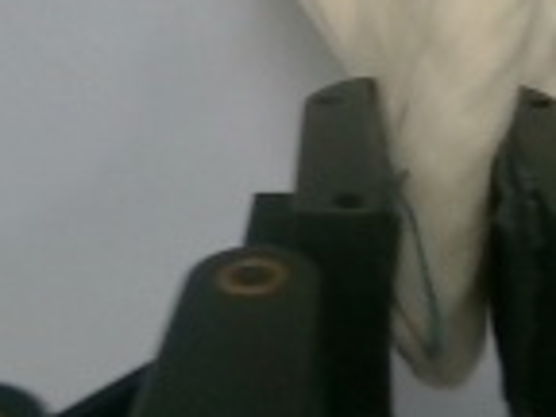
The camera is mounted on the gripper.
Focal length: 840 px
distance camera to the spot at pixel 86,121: 0.141m
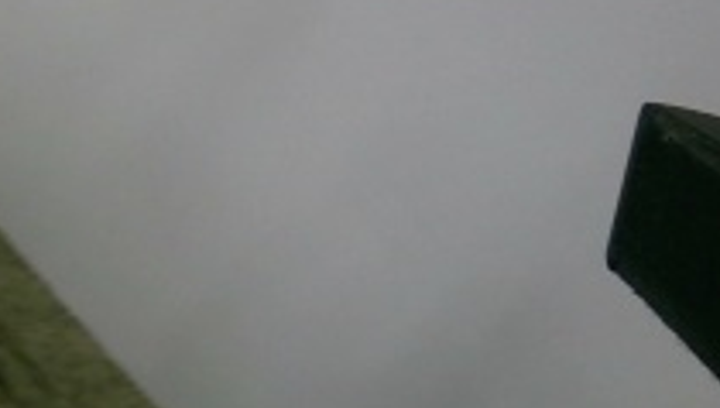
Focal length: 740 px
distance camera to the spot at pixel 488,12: 0.262m
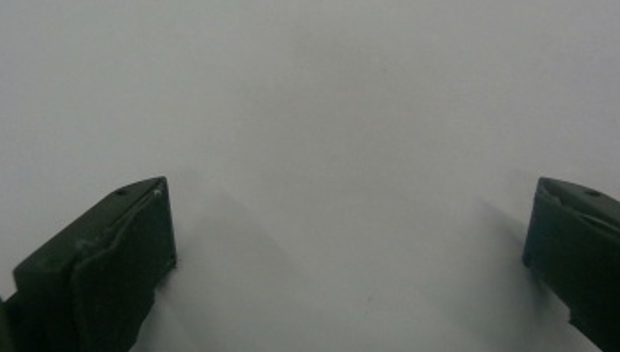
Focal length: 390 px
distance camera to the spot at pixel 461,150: 0.123m
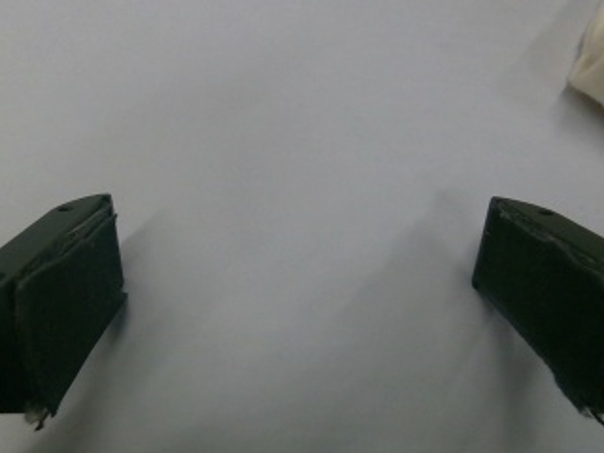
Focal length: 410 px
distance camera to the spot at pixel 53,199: 0.117m
